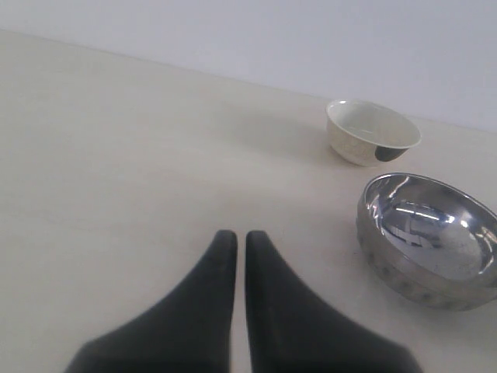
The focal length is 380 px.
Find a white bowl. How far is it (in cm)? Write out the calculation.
Pixel: (363, 143)
Opposite edges: (328, 133), (419, 133)
Apparent size = 419 - 328 = 91 px
True size ≈ 11.6 cm
Distance = focal length · true size / apparent size = 380 · 11.6 / 91 = 48.4 cm
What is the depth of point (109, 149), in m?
0.439
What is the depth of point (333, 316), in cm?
6.7
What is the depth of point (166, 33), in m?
0.634
